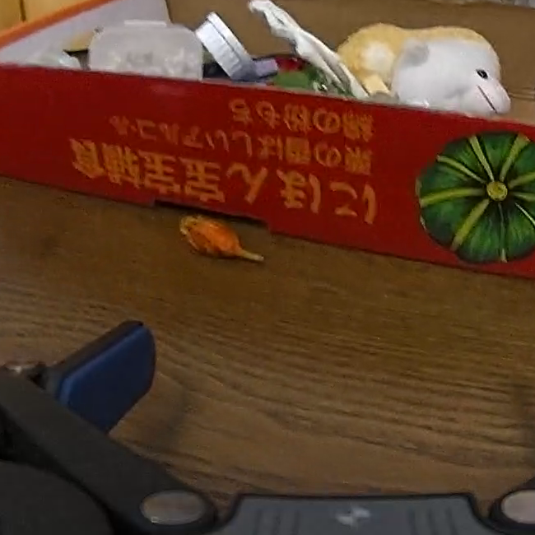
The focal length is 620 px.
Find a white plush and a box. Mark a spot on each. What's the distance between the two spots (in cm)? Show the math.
White plush: at (439, 74), depth ≈ 30.4 cm
Box: at (453, 188), depth ≈ 23.7 cm
Offset across the image ≈ 5.7 cm
Depth offset = 30.4 − 23.7 = 6.7 cm
Distance = √(offset across the image² + depth offset²) = √(5.7² + 6.7²) = 8.8 cm
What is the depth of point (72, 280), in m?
0.236
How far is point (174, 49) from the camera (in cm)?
32.1
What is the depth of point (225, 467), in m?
0.165
